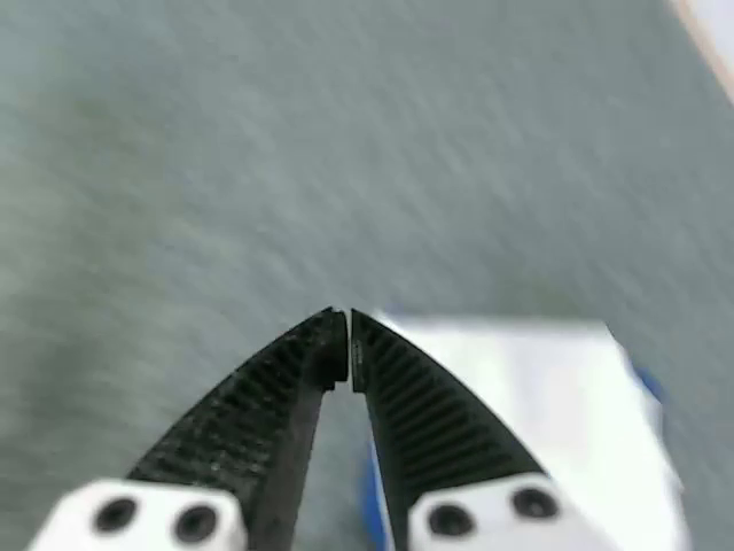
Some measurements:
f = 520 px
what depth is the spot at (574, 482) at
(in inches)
12.0 inches.
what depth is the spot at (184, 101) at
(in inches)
16.7 inches.
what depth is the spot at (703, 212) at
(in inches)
15.8 inches.
